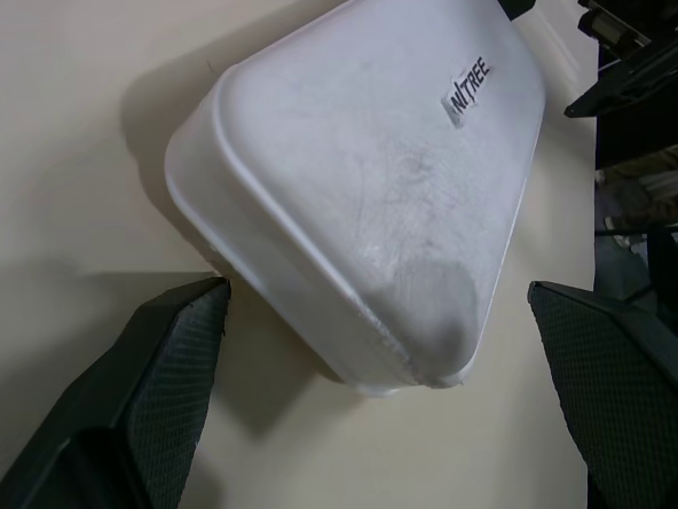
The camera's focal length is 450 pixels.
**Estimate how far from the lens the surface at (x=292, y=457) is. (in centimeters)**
10.1 centimeters

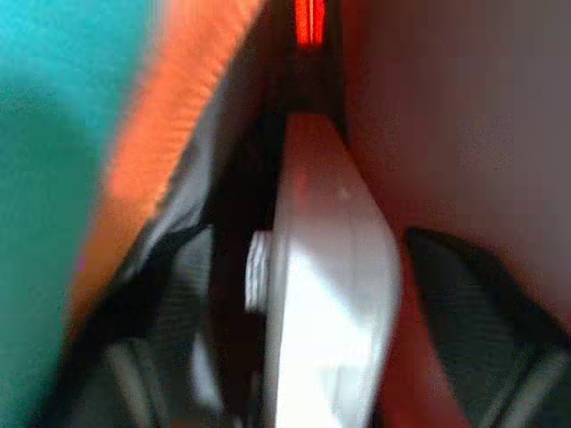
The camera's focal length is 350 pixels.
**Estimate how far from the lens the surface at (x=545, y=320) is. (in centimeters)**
6.3 centimeters

